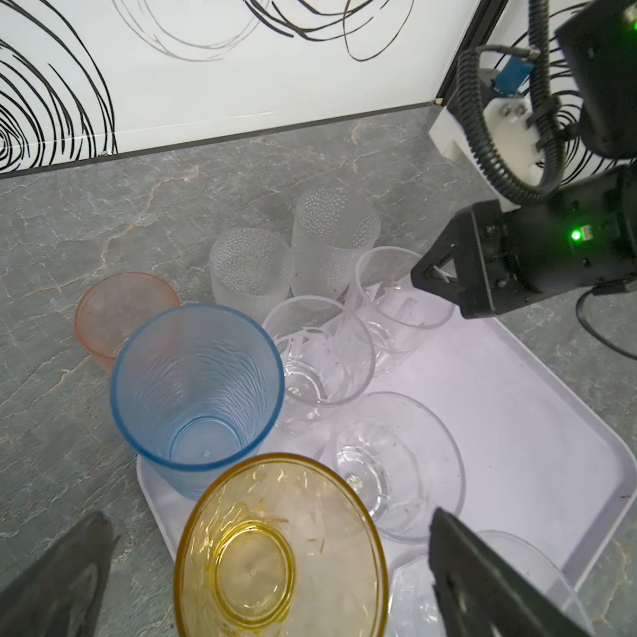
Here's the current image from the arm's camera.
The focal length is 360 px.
Q: How much space is there between your fingertips and the tray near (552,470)?
A: 350 millimetres
Q: Left or right of the claw is the ribbed blue tumbler?
A: left
Q: How far should the end effector advance along its axis to be level with the ribbed blue tumbler?
A: 118 millimetres
